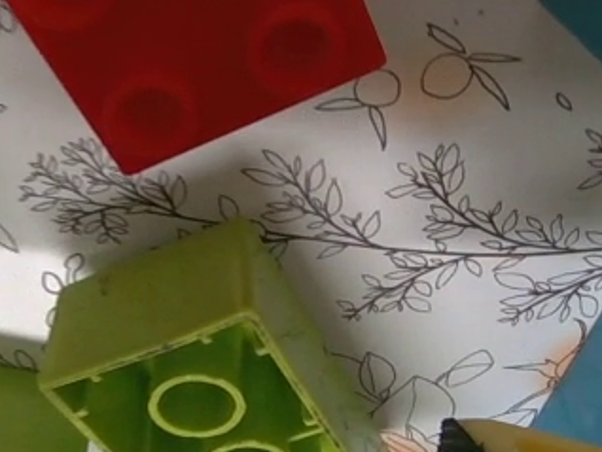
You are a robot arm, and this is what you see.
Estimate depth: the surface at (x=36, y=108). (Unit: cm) 9.6 cm
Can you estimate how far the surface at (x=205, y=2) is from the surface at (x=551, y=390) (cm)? 10.4 cm
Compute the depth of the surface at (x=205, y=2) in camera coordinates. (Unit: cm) 6.9 cm
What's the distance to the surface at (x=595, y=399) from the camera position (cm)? 13.2 cm
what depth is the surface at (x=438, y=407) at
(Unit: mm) 143 mm
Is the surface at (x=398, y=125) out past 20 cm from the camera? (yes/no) no
